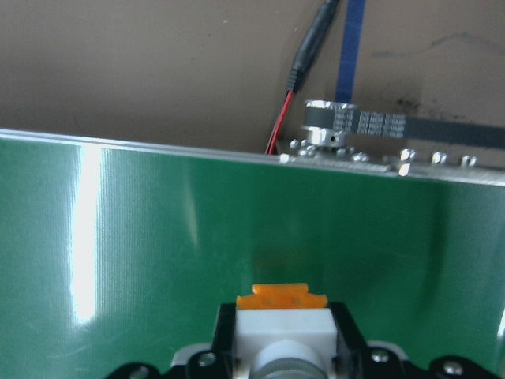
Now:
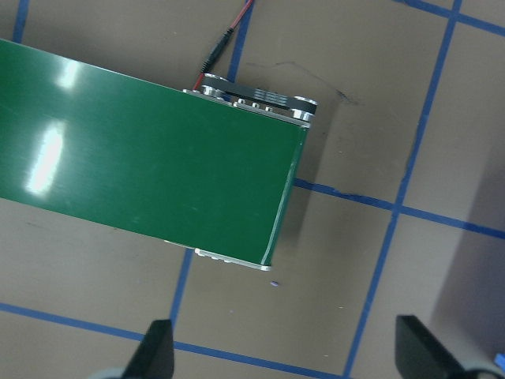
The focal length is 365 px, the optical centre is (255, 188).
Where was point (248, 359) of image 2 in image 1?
out of view
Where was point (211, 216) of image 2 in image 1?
out of view
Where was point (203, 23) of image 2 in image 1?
out of view
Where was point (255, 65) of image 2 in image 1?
[389, 54]
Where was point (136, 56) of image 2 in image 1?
[161, 83]
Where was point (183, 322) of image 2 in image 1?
out of view
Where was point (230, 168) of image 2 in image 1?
[402, 295]
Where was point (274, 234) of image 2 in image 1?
out of view
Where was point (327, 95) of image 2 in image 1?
out of view
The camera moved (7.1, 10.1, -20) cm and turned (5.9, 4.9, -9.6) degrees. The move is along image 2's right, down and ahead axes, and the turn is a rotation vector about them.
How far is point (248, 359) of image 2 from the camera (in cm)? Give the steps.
Match in image 1: out of view, so can't triangulate
Depth ≈ 47.7 cm
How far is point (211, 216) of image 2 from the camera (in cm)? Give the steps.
Match in image 1: out of view, so can't triangulate
Depth ≈ 38.2 cm
